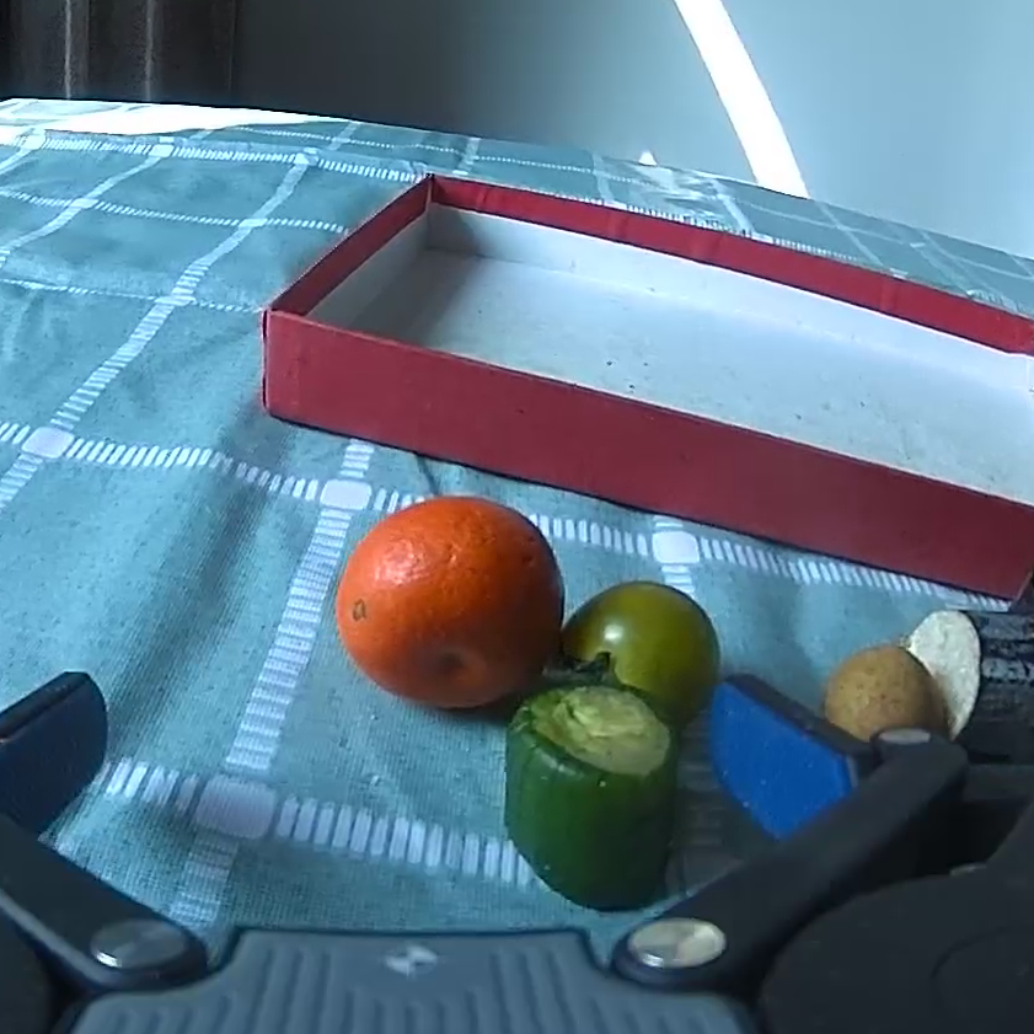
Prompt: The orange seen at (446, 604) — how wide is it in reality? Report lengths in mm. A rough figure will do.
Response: 43

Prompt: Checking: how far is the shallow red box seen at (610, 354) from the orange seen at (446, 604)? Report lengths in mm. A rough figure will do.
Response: 194

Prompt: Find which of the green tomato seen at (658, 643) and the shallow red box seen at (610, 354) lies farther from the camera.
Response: shallow red box

